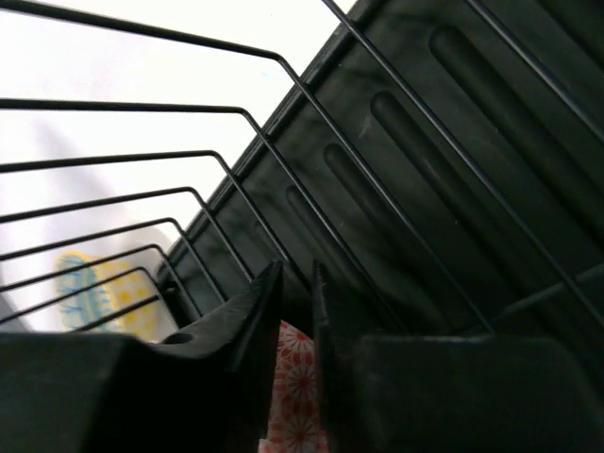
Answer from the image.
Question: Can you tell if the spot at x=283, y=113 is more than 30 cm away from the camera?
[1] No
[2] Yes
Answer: 1

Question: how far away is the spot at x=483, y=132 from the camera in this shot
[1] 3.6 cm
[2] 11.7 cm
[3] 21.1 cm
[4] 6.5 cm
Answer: 2

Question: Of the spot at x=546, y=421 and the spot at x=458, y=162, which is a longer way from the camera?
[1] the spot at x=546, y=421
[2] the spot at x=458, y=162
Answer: 2

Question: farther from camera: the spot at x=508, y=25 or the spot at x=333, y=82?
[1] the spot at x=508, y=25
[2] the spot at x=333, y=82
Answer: 2

